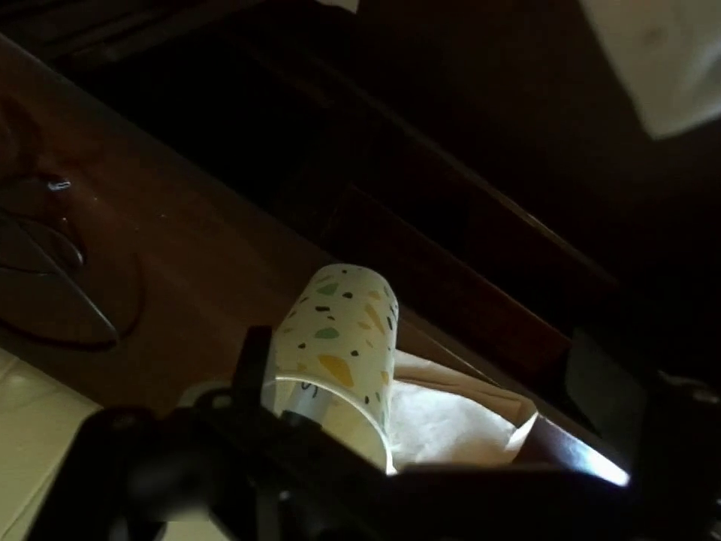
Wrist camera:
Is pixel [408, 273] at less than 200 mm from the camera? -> Nope
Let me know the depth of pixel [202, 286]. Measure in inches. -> It's about 14.9 in away.
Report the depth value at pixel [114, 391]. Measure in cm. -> Somewhere near 47.2 cm.
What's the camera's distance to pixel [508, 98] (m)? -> Its depth is about 0.517 m.
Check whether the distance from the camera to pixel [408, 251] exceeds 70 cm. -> Nope
